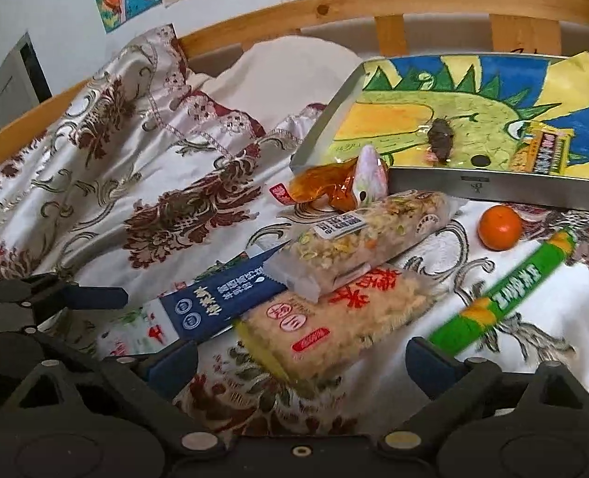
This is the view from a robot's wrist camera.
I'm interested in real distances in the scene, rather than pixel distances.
From the spot at (552, 298), how far is the spot at (91, 115)?

54.7cm

Is the spot at (435, 82) nearer the camera than the spot at (201, 246), or is it the reverse?

the spot at (201, 246)

Depth of the spot at (92, 160) from the viewer?

44.7cm

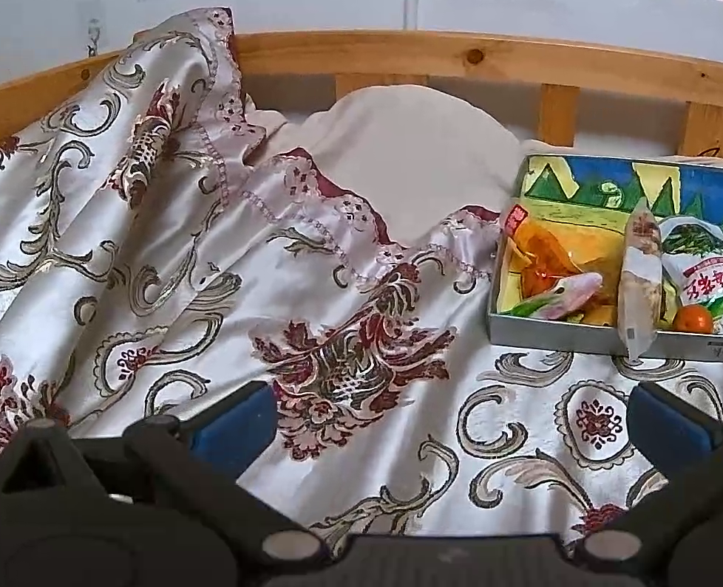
From the spot at (112, 365), how far is the spot at (73, 240)?

9.4cm

Is the spot at (73, 240) nearer the camera than the spot at (611, 165), or is it the reverse?

the spot at (73, 240)

Depth of the spot at (227, 526) from the viewer?

6.9cm

